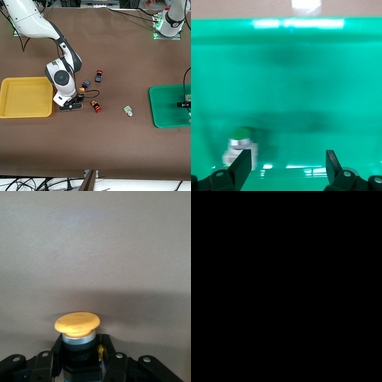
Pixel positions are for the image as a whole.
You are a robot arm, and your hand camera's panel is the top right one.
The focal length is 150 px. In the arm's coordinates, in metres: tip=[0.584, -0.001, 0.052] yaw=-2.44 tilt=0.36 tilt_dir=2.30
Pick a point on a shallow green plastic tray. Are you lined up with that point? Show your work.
Shallow green plastic tray: at (301, 71)
Going straight down, the gripper lands at: (290, 122)
Error right in the image ≈ 0.016 m
Error up in the image ≈ 0.073 m
Image right, in the arm's axes = (cos(yaw), sin(yaw)) = (cos(-2.44), sin(-2.44)) = (-0.764, -0.645)
Image up, in the arm's axes = (-sin(yaw), cos(yaw)) = (0.645, -0.764)
Move = error right × image right + error up × image up = 0.016 × (-0.764, -0.645) + 0.073 × (0.645, -0.764) = (0.035, -0.066) m
Goal = tip + move = (0.584, -0.001) + (0.035, -0.066) = (0.619, -0.067) m
Distance to move = √(0.035² + (-0.066)²) = 0.075 m
Lined up (within 0.02 m)? 0.075 ≥ 0.02, so no
